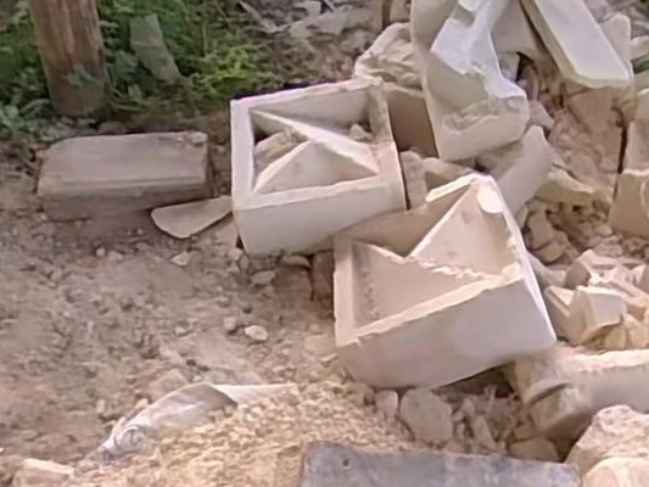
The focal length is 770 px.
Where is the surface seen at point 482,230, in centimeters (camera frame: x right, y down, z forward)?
(16.8, -1.4, 81.7)

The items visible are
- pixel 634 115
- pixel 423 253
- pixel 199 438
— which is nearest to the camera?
pixel 199 438

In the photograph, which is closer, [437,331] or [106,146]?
[437,331]

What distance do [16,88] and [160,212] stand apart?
13.42 inches

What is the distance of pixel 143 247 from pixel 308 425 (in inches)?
14.10

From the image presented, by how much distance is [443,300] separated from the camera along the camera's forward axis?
0.754 m

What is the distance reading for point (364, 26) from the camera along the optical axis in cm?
135.9

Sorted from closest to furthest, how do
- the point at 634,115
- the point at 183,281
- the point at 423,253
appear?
the point at 423,253 → the point at 183,281 → the point at 634,115

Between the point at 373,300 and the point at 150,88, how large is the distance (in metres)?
0.536

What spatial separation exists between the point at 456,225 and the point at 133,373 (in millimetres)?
382

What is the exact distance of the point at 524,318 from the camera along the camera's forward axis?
2.411 ft

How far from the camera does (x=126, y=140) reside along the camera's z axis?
3.360ft

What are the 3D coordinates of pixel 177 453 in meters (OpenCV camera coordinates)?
(-0.139, 0.198, 0.733)

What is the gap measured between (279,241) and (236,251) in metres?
0.071

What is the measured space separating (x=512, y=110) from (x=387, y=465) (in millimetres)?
434

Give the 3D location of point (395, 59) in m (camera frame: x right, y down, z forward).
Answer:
(0.096, -0.251, 1.050)

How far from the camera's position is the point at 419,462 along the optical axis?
68.7cm

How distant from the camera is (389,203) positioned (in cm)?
89.4

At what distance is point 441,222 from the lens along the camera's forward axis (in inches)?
33.78

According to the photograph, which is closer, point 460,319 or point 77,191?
point 460,319

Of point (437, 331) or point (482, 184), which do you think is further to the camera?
point (482, 184)

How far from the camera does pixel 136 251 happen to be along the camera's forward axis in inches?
38.37

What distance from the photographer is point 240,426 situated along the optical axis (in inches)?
29.28
